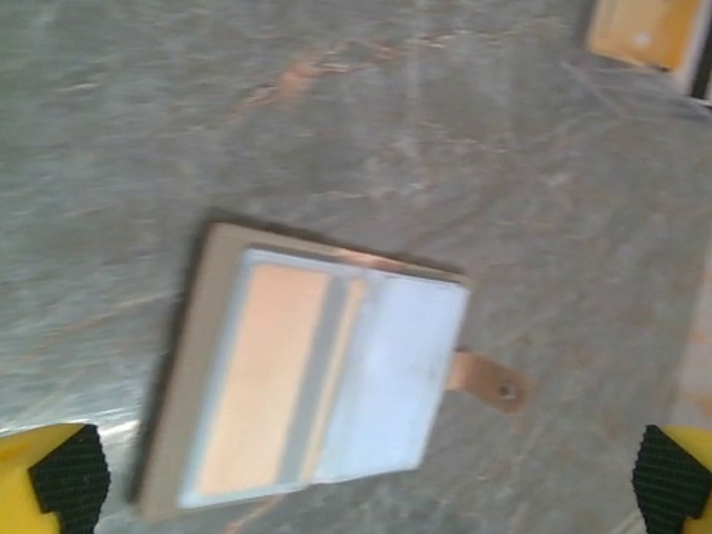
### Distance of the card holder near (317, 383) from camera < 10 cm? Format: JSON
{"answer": false}

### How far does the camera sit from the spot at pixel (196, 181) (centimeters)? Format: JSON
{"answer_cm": 19.0}

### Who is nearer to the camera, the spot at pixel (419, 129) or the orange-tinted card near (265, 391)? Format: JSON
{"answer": "orange-tinted card near (265, 391)"}

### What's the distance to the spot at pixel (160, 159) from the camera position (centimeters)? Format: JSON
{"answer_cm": 17.9}

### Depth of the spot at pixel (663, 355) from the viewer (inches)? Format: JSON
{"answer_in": 22.8}

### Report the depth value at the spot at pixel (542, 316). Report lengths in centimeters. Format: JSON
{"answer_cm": 37.8}

